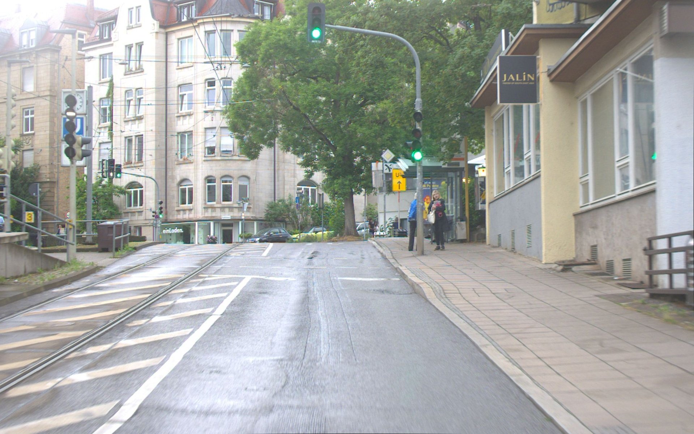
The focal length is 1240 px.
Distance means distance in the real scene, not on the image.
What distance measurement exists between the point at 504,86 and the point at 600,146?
25.2 ft

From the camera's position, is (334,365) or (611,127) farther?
(611,127)

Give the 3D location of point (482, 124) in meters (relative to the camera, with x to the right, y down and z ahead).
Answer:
(4.10, -2.60, 36.86)

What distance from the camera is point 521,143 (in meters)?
31.6

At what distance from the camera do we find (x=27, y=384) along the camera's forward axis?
9.38m

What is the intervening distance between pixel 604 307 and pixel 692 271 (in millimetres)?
1426

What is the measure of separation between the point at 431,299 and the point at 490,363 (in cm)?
728

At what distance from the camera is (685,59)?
1821 centimetres

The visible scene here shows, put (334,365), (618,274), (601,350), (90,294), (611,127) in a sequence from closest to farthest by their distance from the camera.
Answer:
(334,365) < (601,350) < (90,294) < (618,274) < (611,127)

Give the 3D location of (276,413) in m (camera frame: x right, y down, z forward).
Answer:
(-0.46, 1.36, 8.46)

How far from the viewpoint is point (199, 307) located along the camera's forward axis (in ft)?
54.5

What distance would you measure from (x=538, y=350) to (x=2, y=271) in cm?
1090

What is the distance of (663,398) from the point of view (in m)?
8.95

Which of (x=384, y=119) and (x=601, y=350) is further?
(x=384, y=119)

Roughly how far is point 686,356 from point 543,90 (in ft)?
49.6

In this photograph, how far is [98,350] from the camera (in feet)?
38.3

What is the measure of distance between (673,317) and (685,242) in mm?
4341

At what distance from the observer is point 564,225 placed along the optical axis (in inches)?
1001

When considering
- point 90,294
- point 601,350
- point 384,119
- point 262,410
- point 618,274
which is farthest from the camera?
point 384,119

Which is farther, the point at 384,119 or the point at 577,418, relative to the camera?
the point at 384,119

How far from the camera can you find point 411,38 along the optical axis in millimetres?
38541

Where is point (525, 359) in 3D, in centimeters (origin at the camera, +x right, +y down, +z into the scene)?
(167, 134, 1144)

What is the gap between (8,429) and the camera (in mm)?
7603
